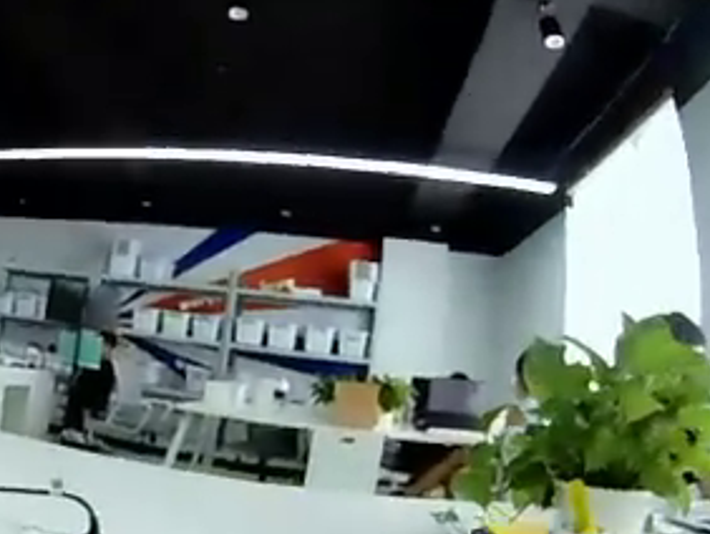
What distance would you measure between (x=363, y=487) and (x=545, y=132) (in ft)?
8.787

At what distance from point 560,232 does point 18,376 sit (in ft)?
14.168

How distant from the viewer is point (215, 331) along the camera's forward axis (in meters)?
4.890

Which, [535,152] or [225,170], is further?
[225,170]

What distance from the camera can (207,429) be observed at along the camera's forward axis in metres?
3.809

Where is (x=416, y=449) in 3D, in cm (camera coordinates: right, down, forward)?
(41.5, 106.3, 306.2)

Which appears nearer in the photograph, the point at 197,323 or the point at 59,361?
the point at 59,361

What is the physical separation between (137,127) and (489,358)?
3.819 meters

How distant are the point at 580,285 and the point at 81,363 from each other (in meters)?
3.777

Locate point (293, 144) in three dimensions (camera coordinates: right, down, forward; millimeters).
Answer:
(-460, -966, 4144)

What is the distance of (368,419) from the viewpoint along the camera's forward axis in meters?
2.869

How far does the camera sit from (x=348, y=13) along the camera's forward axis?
8.796 feet

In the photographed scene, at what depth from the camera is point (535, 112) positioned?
341.6 centimetres

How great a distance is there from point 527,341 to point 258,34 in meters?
3.253

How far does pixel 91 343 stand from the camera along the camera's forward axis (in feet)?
11.721

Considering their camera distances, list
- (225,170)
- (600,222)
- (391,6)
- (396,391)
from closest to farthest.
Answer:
1. (391,6)
2. (396,391)
3. (600,222)
4. (225,170)

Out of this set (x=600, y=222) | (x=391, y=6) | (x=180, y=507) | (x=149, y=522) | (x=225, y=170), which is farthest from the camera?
(x=225, y=170)

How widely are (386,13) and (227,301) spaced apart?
3.215 meters

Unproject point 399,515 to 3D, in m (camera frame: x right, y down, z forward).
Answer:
(0.106, 0.446, 0.910)

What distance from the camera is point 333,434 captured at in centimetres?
273.1

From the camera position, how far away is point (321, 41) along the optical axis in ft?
9.572

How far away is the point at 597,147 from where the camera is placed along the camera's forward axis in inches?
136.30

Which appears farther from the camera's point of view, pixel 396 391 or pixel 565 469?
pixel 396 391
